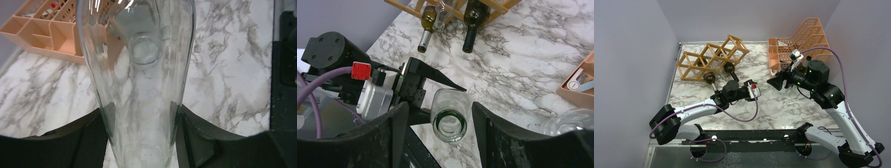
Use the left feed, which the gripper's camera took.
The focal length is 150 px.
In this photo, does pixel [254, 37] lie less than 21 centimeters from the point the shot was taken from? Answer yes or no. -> no
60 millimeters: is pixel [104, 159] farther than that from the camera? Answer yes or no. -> yes
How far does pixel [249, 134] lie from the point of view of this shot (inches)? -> 10.4 inches
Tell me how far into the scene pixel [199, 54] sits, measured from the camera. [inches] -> 14.2 inches
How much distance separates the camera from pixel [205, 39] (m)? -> 0.374 meters
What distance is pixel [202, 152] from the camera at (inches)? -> 2.5 inches
